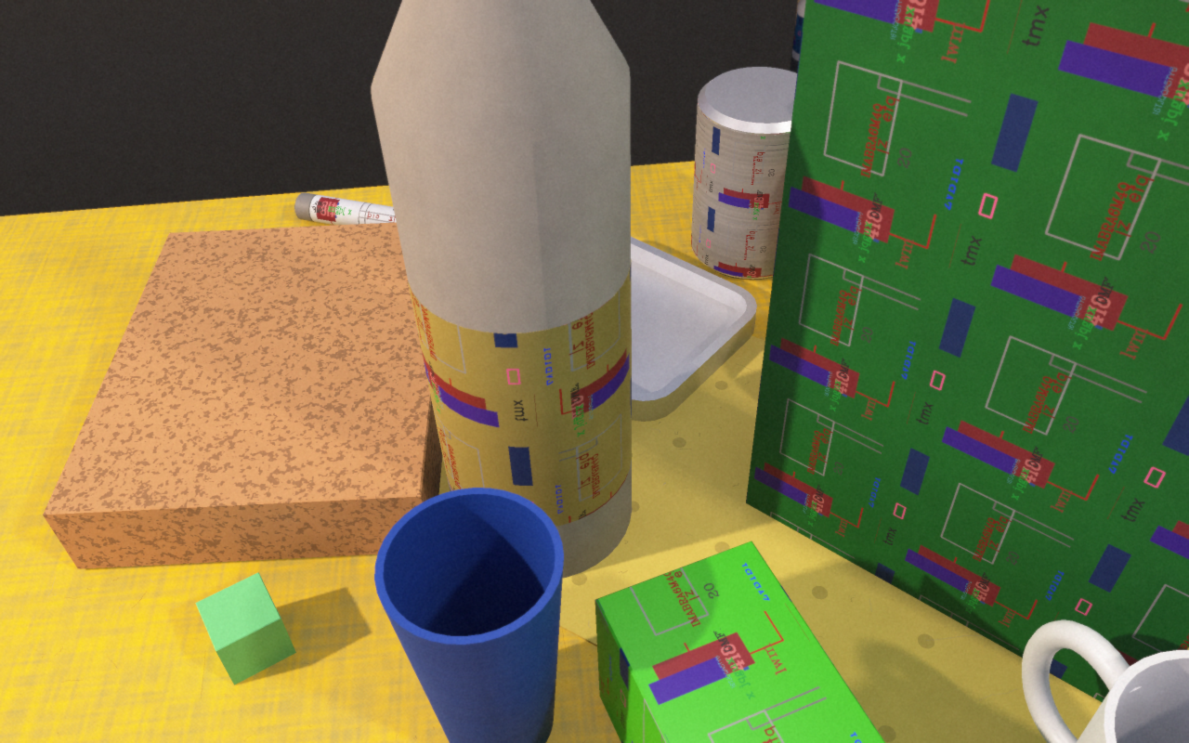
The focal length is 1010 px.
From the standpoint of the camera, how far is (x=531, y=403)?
0.390 meters

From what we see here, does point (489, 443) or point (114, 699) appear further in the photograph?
point (114, 699)

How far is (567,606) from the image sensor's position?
1.514 ft

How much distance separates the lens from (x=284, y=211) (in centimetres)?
70.1

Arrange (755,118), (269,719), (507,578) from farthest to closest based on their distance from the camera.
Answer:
(755,118), (269,719), (507,578)

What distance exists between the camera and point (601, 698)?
42.6 cm

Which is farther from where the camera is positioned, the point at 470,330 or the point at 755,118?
the point at 755,118

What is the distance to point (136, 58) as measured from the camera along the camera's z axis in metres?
0.884

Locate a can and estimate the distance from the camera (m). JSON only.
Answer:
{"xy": [741, 169], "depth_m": 0.574}

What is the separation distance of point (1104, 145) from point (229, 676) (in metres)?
0.389

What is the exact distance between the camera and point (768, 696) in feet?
1.138

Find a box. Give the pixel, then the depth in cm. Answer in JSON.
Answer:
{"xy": [256, 406], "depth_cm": 49.9}

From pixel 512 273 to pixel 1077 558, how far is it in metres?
0.240

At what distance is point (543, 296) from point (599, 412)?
7.3 centimetres

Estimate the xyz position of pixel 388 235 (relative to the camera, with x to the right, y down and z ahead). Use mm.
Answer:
(-123, -81, 600)

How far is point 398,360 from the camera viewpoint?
52.0cm

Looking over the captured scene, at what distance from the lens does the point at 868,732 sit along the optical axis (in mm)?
336

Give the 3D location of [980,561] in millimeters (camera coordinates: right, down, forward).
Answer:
(160, 79, 418)

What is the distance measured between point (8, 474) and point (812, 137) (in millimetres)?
446
